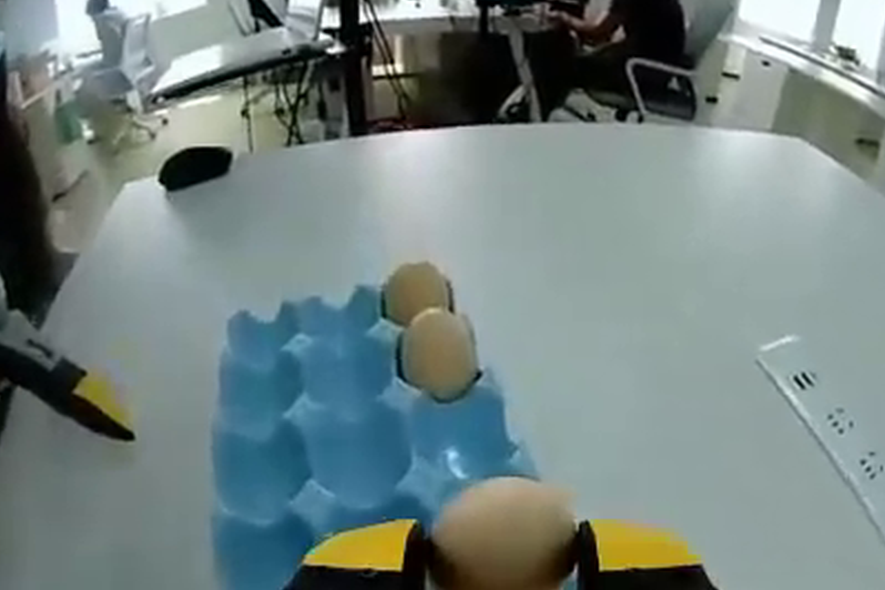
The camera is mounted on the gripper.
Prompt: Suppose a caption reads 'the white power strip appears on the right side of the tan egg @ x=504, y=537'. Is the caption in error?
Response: no

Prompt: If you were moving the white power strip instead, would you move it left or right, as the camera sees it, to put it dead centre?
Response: left

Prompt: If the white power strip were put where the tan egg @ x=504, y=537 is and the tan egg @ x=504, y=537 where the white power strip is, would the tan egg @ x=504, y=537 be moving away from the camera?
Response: yes

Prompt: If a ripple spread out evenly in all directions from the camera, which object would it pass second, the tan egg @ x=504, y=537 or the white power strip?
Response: the white power strip

